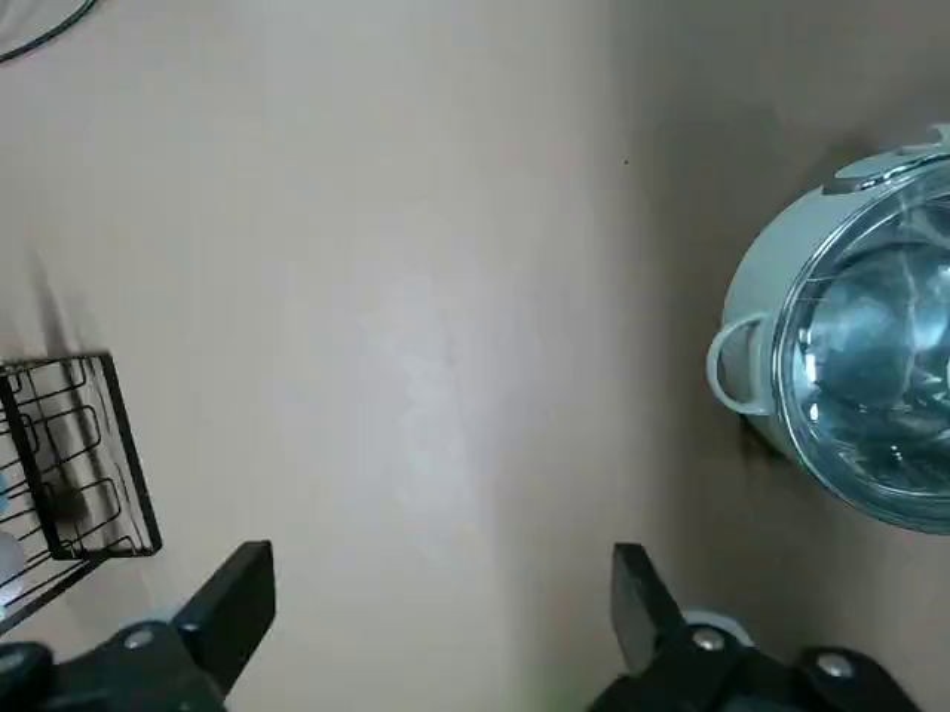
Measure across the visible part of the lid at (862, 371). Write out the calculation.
Real size: about 19.0 cm
Opposite edges: (862, 211), (862, 508)
Apparent size = 508 - 211 = 297 px
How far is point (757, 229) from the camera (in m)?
0.479
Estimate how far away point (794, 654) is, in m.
0.558
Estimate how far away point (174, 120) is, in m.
0.528
